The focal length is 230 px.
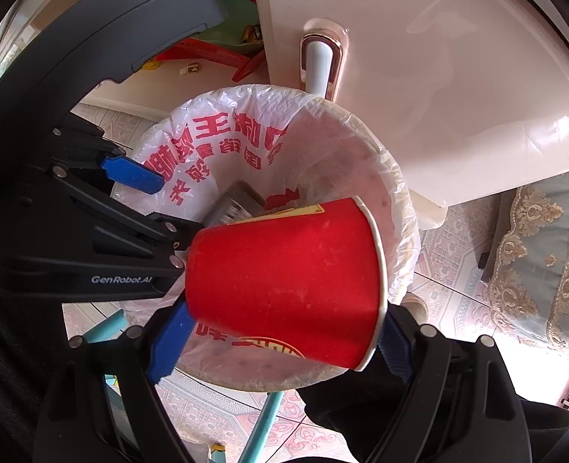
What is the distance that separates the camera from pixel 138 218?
3.43 inches

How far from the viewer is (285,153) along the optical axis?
222mm

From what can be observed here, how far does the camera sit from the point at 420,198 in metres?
0.288

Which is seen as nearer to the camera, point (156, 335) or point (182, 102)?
point (156, 335)

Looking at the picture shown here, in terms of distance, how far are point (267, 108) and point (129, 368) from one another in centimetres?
19.0

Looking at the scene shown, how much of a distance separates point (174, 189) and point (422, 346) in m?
0.232

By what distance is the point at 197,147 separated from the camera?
8.01 inches

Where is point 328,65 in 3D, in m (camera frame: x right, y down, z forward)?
(0.030, -0.112, 0.125)

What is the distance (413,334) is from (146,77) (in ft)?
1.811

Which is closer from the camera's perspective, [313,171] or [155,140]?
[155,140]

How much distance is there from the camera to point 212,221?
25.9 centimetres

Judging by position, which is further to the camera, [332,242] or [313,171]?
[313,171]

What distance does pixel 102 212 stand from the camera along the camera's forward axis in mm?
72

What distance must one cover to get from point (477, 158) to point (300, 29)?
0.182m

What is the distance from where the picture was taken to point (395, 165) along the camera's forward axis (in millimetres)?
154

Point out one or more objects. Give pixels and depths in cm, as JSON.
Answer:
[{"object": "red cup", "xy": [286, 284], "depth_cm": 9.1}]

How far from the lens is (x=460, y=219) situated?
0.391 meters

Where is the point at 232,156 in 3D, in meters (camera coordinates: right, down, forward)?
(-0.059, -0.085, 0.250)
